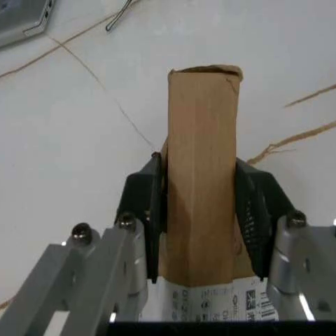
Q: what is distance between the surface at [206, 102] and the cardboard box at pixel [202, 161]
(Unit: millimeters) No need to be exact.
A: 24 mm.
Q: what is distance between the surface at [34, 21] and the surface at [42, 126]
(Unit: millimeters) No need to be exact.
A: 169 mm.
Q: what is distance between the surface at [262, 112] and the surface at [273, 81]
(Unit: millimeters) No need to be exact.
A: 31 mm.
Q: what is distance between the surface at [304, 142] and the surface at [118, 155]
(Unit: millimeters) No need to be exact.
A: 184 mm.
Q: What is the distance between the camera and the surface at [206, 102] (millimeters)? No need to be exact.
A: 121 mm.
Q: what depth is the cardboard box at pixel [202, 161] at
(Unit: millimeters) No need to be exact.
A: 124 mm.
